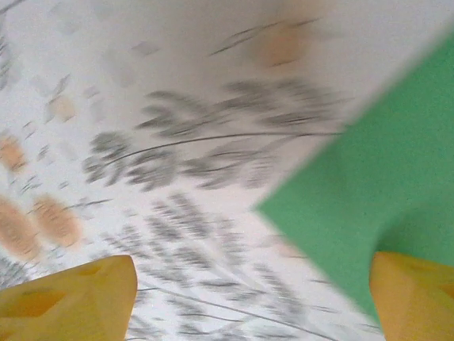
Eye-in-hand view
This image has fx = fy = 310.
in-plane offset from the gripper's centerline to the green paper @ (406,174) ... right by 4.0 cm and up by 3.1 cm
